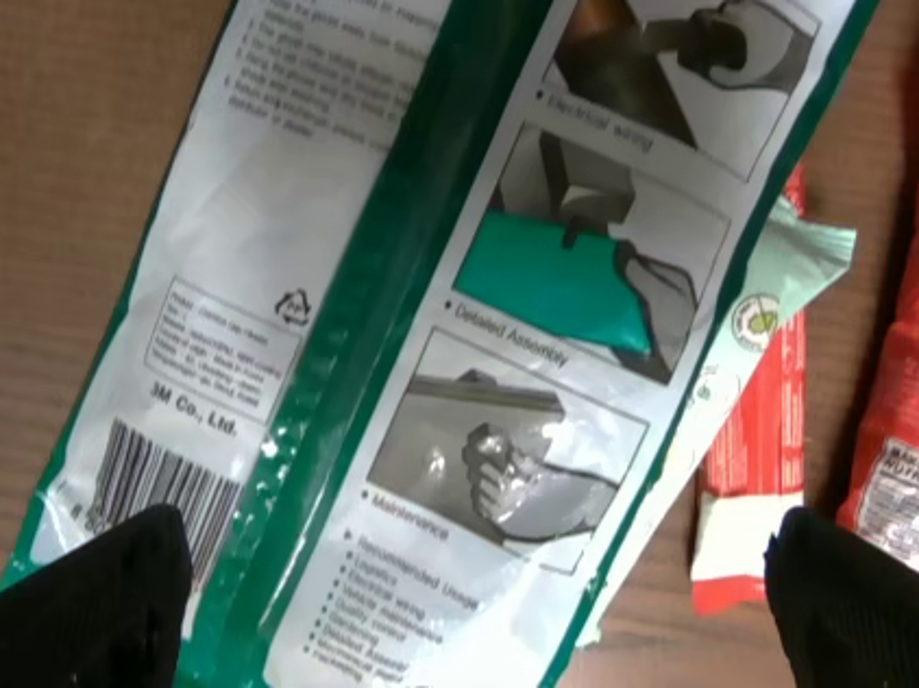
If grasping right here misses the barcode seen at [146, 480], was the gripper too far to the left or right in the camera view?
Right
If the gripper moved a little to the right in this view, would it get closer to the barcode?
No
